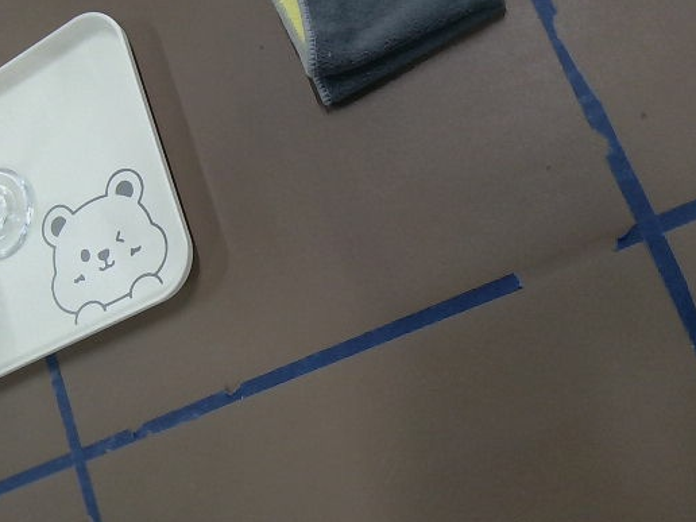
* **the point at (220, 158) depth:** 421 millimeters
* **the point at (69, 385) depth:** 443 millimeters
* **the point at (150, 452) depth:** 416 millimeters
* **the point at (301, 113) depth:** 404 millimeters
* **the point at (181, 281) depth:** 410 millimeters
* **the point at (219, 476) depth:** 397 millimeters
